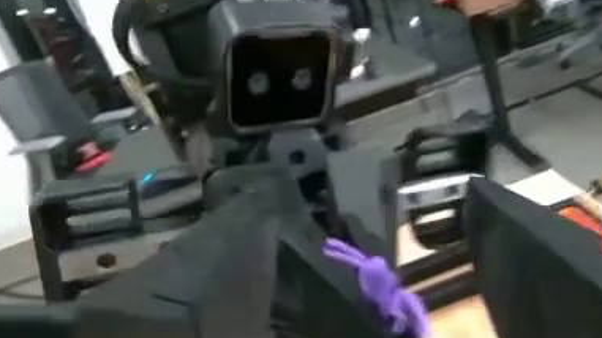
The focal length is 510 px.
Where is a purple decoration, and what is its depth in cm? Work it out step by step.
Position in the image: (400, 305)
Edges: (340, 240), (426, 337)
Size in the image = √((426 - 340)² + (337 - 240)²) = 130 px
True size ≈ 3.8 cm
Depth = focal length × true size / size in the image = 510 × 3.8 / 130 = 14.9 cm
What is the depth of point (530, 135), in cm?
270.8
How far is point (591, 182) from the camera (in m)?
2.140
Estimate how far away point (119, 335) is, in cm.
4.1
